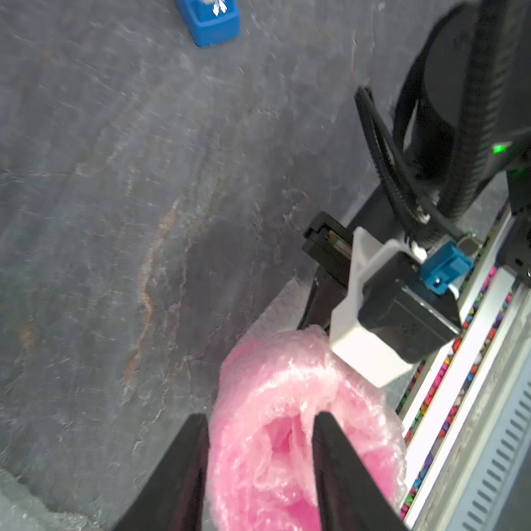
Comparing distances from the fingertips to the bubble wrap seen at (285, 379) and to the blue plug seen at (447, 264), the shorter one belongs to the bubble wrap.
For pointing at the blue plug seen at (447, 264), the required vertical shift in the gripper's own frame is up.
